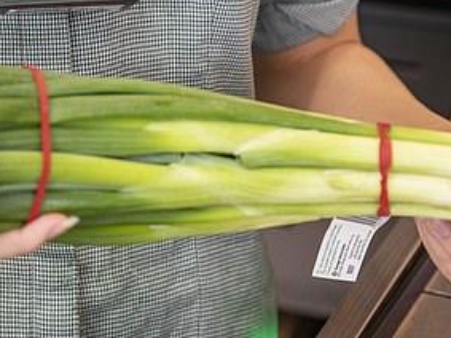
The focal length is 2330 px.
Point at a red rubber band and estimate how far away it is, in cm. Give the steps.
Pixel: (43, 142)
Endpoints: (39, 69), (40, 214)
Size in pixels = √((40 − 39)² + (214 − 69)²) = 145 px
Physical size ≈ 6.9 cm
Depth = focal length × physical size / size in pixels = 2330 × 6.9 / 145 = 110.9 cm
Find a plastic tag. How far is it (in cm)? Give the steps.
Pixel: (345, 247)
Endpoints: (321, 278), (368, 217)
Size in pixels = √((368 − 321)² + (278 − 217)²) = 77 px
Physical size ≈ 4.3 cm
Depth = focal length × physical size / size in pixels = 2330 × 4.3 / 77 = 130.1 cm
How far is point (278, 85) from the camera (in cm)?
145.6
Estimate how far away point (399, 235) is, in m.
1.44
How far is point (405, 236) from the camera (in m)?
1.44
